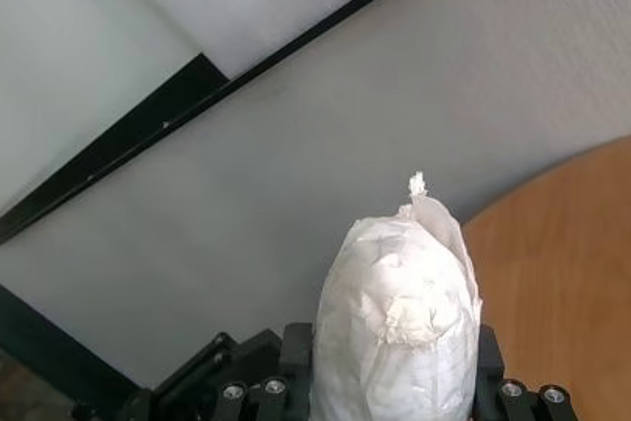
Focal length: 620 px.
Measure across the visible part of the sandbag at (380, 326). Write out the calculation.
Actual size ≈ 4.1 cm
Opposite edges: (317, 315), (477, 345)
Size in the image = √((477 − 317)² + (345 − 315)²) = 163 px
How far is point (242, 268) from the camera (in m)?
1.12
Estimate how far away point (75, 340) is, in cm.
211.3
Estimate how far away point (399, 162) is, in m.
0.73
